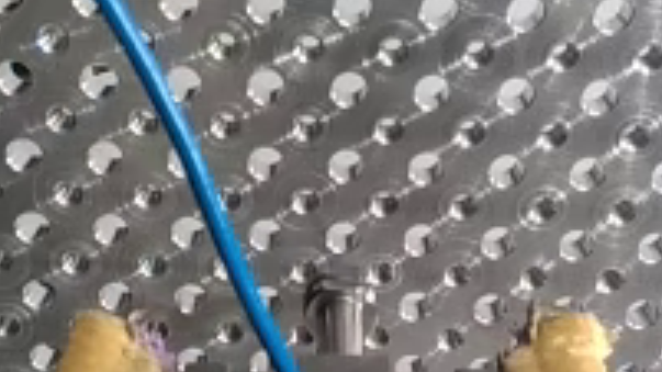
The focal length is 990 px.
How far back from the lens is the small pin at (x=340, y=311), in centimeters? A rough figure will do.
25 cm.
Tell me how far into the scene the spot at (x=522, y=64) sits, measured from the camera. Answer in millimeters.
236 mm.
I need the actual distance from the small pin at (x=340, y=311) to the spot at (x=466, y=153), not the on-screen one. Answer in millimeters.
51 mm.
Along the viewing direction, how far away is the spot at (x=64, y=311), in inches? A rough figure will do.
10 in.
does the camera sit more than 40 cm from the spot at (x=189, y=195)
No.
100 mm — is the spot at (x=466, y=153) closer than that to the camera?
No.
